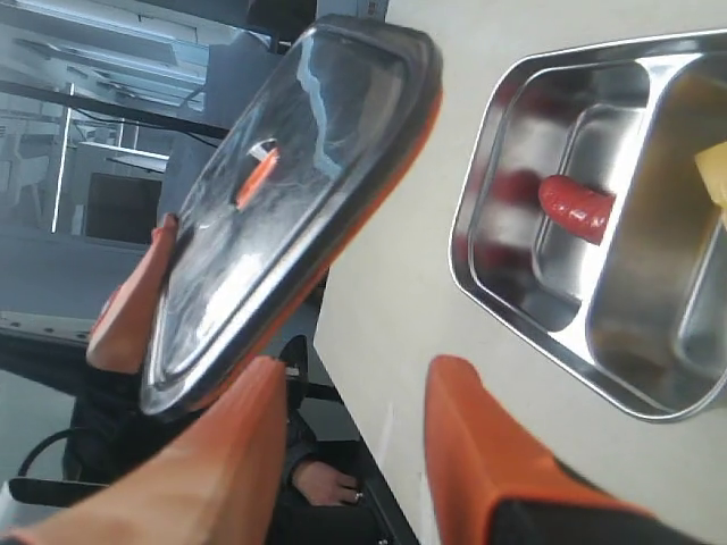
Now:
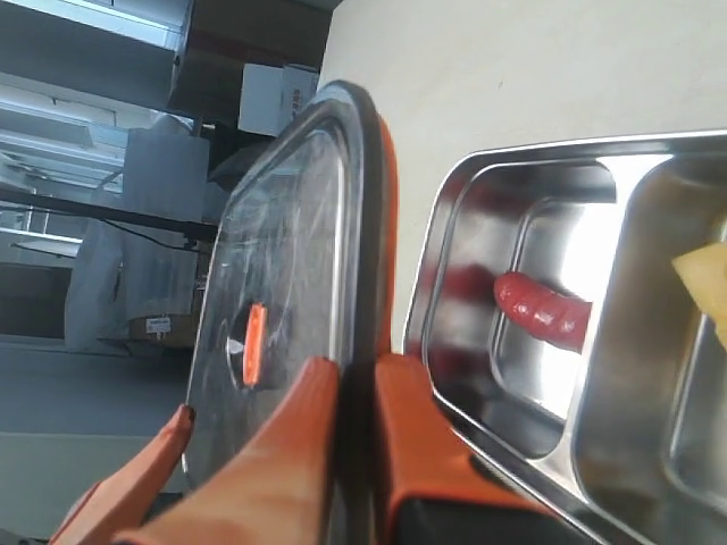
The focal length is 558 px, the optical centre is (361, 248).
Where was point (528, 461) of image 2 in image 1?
[550, 334]
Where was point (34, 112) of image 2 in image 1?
[122, 30]
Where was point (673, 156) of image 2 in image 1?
[701, 54]
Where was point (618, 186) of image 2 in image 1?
[651, 86]
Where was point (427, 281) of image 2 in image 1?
[476, 182]
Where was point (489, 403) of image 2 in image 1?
[527, 294]
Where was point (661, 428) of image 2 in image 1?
[673, 310]
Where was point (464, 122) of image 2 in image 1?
[528, 29]
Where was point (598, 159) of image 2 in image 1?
[637, 60]
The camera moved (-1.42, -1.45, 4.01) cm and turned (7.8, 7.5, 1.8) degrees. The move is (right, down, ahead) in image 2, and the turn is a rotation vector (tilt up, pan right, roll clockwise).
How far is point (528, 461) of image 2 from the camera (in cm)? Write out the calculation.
Same point in image 1: (550, 334)
Lens distortion: small
Corrected for the turn = (550, 334) rotated by (-7.8, -7.5, -1.8) degrees = (480, 405)
Disparity in y = 405 - 461 = -56 px
Pixels from centre = 405 - 248 = 157 px
Depth = (focal length * move down - pixels from centre * move ahead) / disparity = (558 * (-1.45) - 157 * 4.01) / (-56) = (-809.1 - 629.57) / (-56) = -1438.67 / (-56) = 25.7 cm
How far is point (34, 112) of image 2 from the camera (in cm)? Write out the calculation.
Same point in image 1: (122, 30)
Lens distortion: small
Corrected for the turn = (122, 30) rotated by (-7.8, -7.5, -1.8) degrees = (37, 111)
Disparity in x = 37 - 34 = 3 px, too small to triangulate
Depth ≈ 388.5 cm
